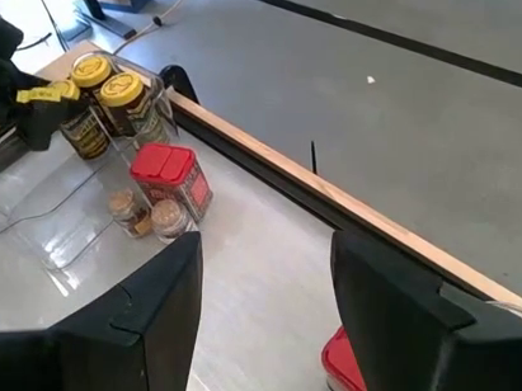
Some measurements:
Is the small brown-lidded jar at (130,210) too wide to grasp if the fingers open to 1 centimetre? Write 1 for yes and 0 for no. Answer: 1
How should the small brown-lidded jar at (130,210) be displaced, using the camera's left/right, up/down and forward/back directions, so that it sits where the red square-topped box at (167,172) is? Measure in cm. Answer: right 4.5 centimetres; up 4.1 centimetres; back 2.6 centimetres
